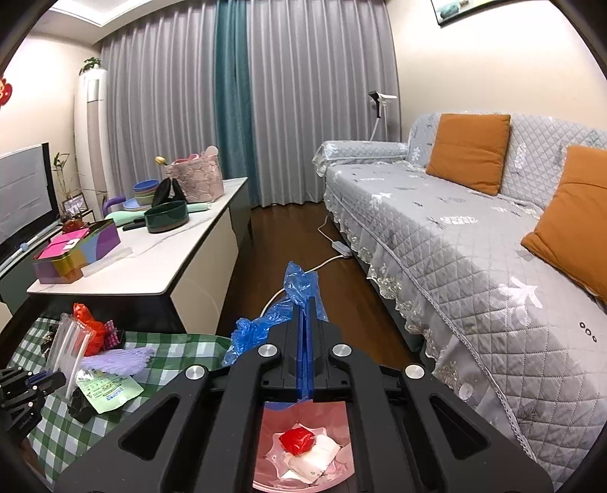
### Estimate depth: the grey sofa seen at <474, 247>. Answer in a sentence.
The camera sees the grey sofa seen at <474, 247> at a depth of 37.1 cm.

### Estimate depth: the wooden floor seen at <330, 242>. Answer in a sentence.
The camera sees the wooden floor seen at <330, 242> at a depth of 141.0 cm.

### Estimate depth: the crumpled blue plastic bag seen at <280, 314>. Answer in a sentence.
The camera sees the crumpled blue plastic bag seen at <280, 314> at a depth of 13.1 cm.

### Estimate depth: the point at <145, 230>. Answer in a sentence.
The camera sees the point at <145, 230> at a depth of 62.2 cm.

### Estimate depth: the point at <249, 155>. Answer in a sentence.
The camera sees the point at <249, 155> at a depth of 195.3 cm.

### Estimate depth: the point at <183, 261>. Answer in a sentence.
The camera sees the point at <183, 261> at a depth of 41.4 cm.

